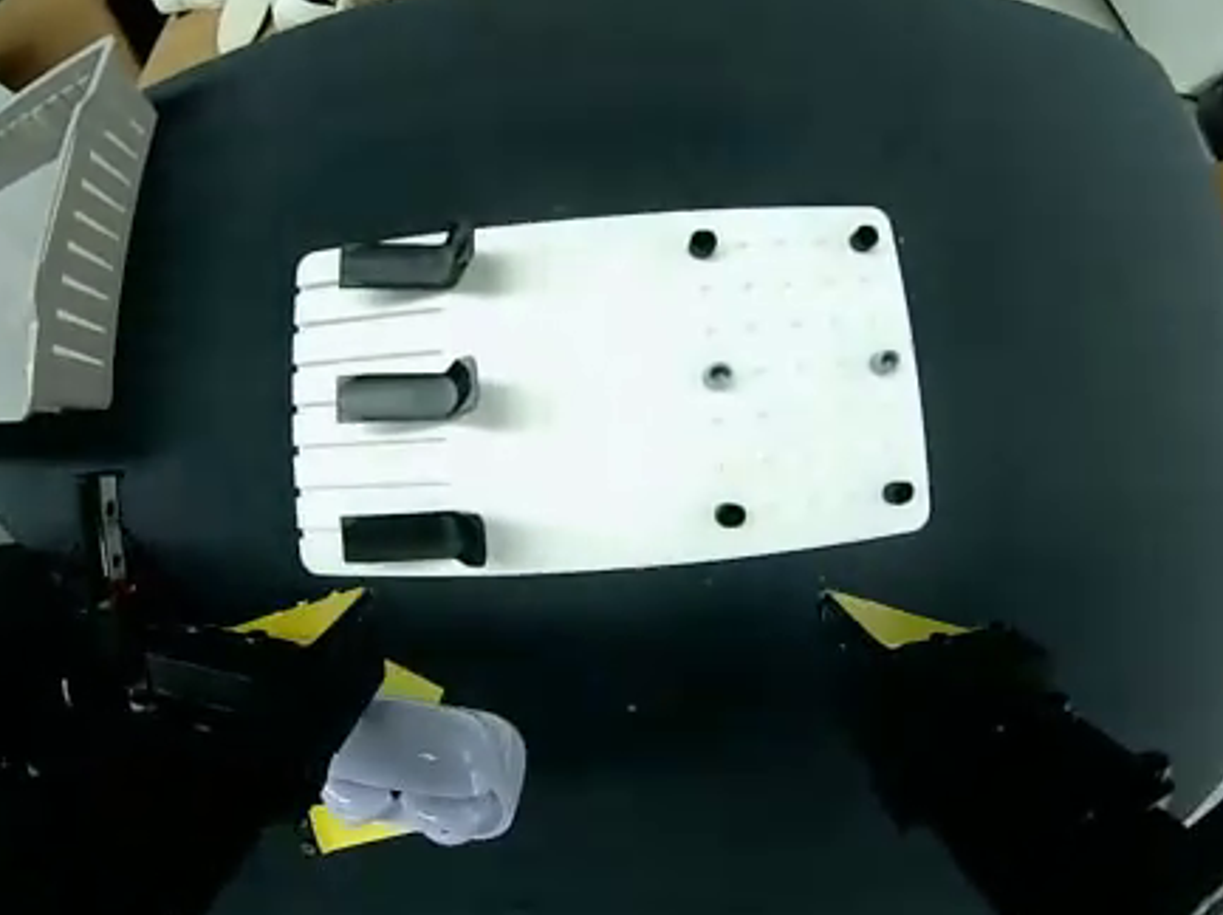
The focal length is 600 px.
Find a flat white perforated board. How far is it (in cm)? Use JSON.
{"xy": [619, 379], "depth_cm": 26.0}
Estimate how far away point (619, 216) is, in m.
0.28
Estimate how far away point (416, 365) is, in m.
0.26
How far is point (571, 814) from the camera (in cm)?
23.9
